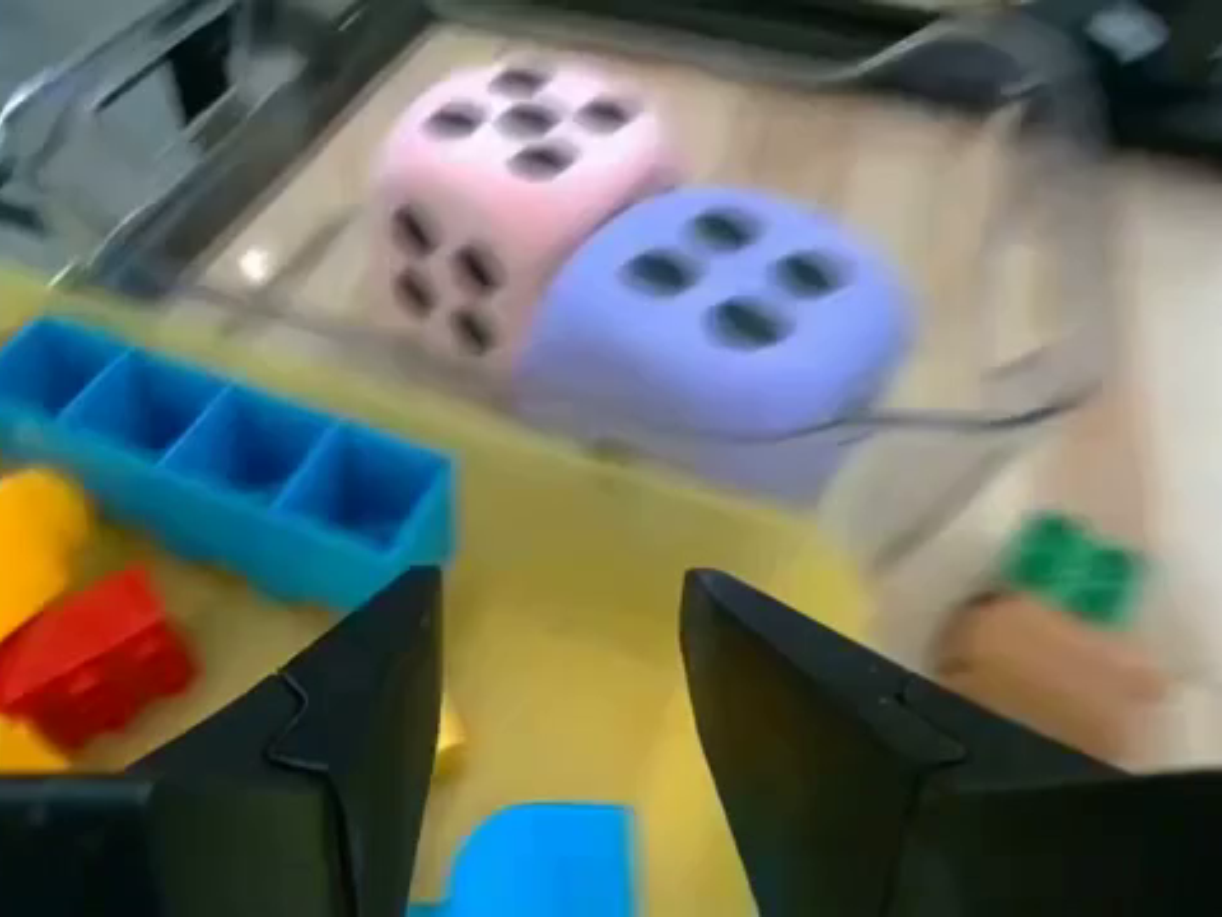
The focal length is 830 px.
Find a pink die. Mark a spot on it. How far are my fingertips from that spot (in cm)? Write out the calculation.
Where the fingertips would meet: at (572, 611), depth ≈ 11.0 cm
Pink die: at (528, 149), depth ≈ 24.0 cm
Forward = object depth − fingertip depth = 24.0 − 11.0 = 13.0 cm
Right of the fingertips ≈ -0.1 cm
Down from the fingertips ≈ -11.2 cm
Straight-line distance = √(forward² + right² + down²) = √(13.0² + (-0.1)² + (-11.2)²) = 17.2 cm
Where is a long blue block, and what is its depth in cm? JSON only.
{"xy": [250, 459], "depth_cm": 21.6}
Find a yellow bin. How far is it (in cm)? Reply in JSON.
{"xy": [584, 531], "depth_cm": 20.9}
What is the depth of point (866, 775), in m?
0.063
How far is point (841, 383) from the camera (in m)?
0.188
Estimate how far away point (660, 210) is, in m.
0.222
